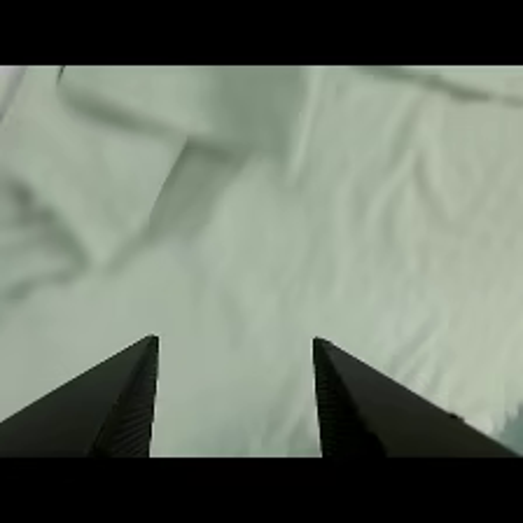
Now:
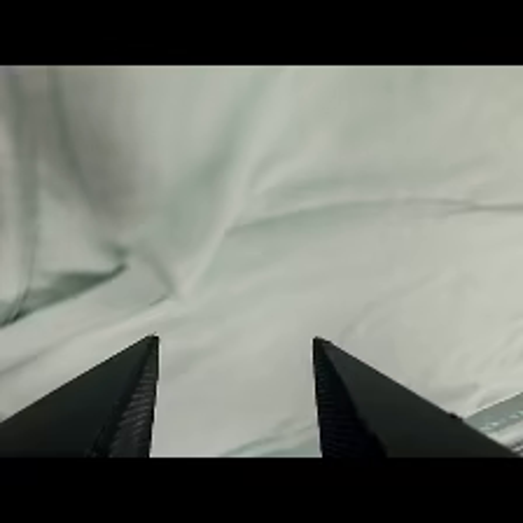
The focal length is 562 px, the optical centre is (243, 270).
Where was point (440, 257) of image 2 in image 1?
[293, 341]
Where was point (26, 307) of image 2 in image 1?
out of view
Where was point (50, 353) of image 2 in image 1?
out of view
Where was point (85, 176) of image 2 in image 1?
out of view
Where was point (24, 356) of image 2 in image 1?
out of view
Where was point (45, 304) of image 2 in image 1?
out of view
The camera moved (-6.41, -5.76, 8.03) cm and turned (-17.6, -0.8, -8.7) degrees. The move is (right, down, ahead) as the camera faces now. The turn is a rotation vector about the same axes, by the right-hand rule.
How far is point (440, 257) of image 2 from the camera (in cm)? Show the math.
In image 1: (293, 341)
Lens distortion: small
With the camera's turn undone = (293, 341) rotated by (17.6, 0.8, 8.7) degrees = (303, 175)
Parallax in x = 303 - 440 = -137 px
Pixels from centre = 303 - 243 = 60 px
Depth = (focal length * move right - pixels from centre * move ahead) / parallax = (562 * (-6.41) - 60 * 8.03) / (-137) = (-3602.42 - 481.8) / (-137) = -4084.22 / (-137) = 29.8 cm
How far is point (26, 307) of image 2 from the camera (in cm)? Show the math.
In image 1: out of view, so can't triangulate
Depth: about 20.8 cm
